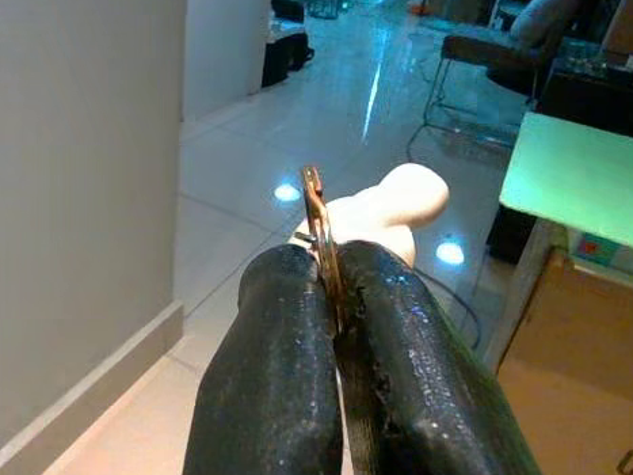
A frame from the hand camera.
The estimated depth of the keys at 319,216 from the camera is 10.1 centimeters.
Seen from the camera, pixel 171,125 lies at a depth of 81.8 centimeters.
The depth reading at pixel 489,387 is 6.4 centimeters.
